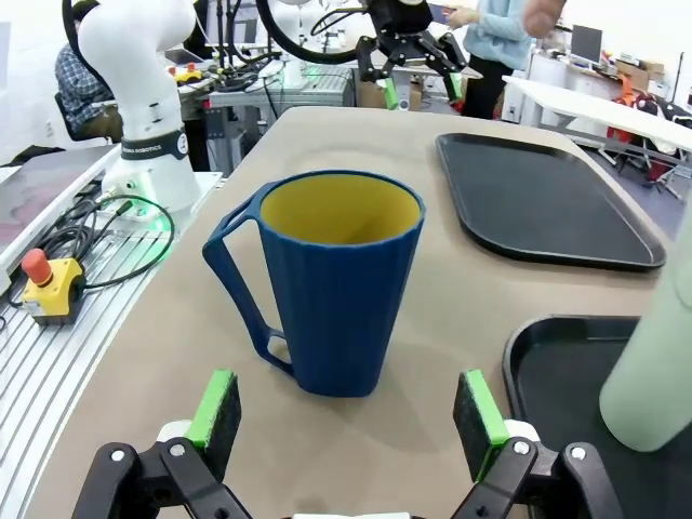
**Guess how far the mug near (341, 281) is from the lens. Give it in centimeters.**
approximately 15.9 cm

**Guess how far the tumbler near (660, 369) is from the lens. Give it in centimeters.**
approximately 15.4 cm

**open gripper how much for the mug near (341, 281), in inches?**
approximately 4.0 in

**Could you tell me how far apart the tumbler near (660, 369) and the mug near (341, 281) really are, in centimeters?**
approximately 17.6 cm

